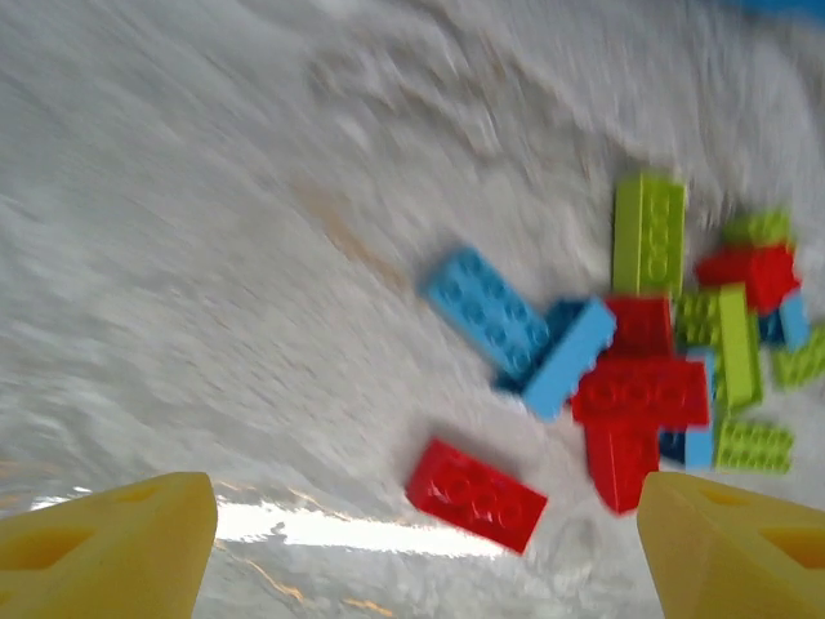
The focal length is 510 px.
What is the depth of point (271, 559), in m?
0.229
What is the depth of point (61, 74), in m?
0.198
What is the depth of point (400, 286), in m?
0.247
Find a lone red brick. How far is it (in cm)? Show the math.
Position in the image: (477, 494)
Edges: (415, 467), (534, 528)
Span in the image = sqrt((534 - 415)**2 + (528 - 467)**2) = 134 px
Actual span ~ 6.7 cm
Distance from the camera = focal length * actual span / span in the image = 510 * 6.7 / 134 = 25.5 cm
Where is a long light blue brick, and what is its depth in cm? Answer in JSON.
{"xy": [489, 310], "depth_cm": 24.2}
